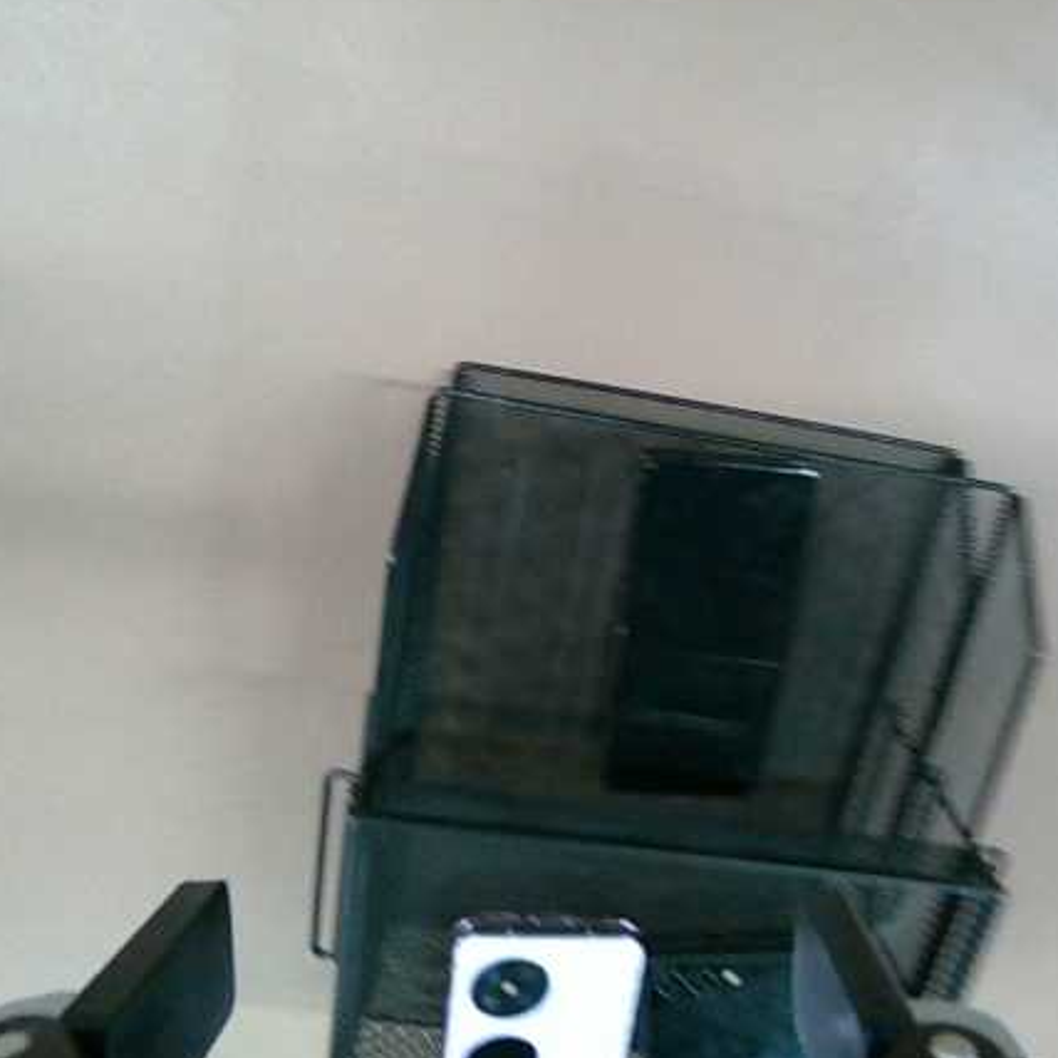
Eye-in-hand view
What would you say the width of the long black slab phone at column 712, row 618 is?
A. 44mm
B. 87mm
B. 87mm
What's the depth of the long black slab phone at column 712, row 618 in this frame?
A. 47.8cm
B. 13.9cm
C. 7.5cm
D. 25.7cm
A. 47.8cm
